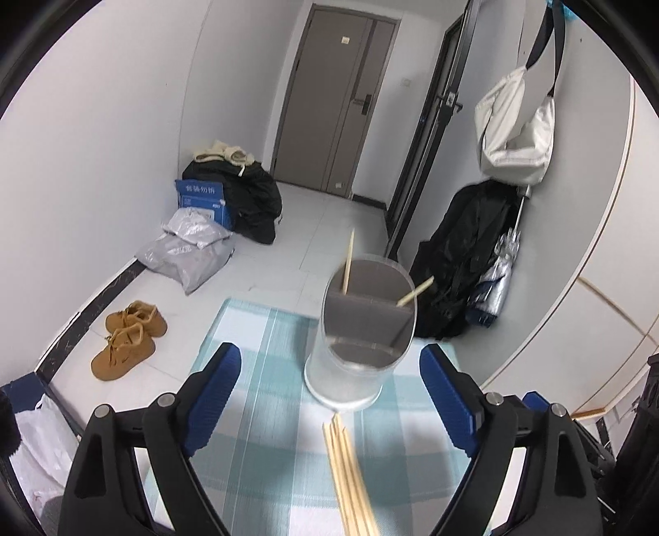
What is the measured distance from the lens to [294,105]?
2.013 metres

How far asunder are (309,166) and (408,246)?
1562mm

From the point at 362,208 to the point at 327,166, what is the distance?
0.556 meters

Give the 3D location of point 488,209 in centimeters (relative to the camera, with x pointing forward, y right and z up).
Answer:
(45.3, 34.4, 15.4)

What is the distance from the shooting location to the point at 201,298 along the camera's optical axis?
96.3cm

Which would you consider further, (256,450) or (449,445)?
(449,445)

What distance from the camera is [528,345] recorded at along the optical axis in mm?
390

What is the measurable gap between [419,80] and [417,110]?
319mm

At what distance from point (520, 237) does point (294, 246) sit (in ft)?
4.008

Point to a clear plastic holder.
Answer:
(358, 351)

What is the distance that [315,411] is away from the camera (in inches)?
12.10

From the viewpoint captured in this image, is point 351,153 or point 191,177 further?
point 351,153

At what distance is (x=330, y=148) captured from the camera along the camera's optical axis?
2238mm

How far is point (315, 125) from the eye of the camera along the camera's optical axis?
2.115 metres

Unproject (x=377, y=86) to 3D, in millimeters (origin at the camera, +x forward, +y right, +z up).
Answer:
(1798, 448, 1778)

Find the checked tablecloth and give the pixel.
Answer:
[262, 412]

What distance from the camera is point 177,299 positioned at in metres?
0.919

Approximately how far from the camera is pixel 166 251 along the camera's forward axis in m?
0.960

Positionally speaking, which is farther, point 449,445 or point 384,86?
point 384,86
